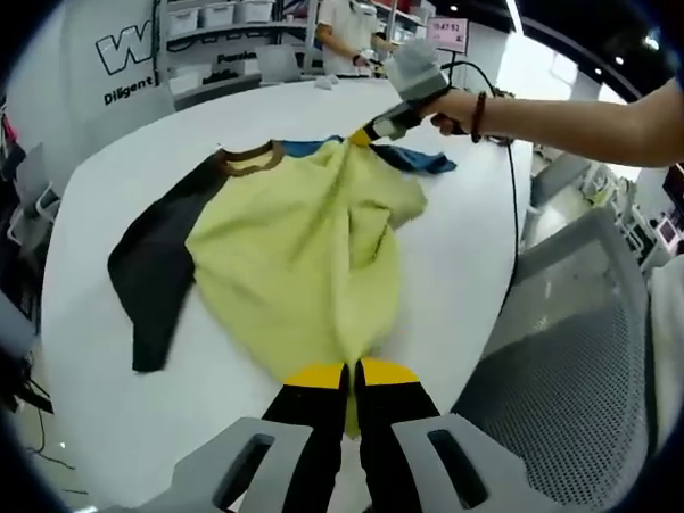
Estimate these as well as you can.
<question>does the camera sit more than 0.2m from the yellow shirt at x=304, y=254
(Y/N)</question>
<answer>Y</answer>
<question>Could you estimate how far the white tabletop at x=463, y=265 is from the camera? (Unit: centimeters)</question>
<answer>27.9cm</answer>
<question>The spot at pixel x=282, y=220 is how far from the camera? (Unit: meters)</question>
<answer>0.268m</answer>
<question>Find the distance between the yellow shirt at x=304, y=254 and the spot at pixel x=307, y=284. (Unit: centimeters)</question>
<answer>4.0cm</answer>
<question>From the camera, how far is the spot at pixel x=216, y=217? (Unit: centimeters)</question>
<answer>26.5cm</answer>
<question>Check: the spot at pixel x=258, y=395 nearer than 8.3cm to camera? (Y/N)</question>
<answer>N</answer>
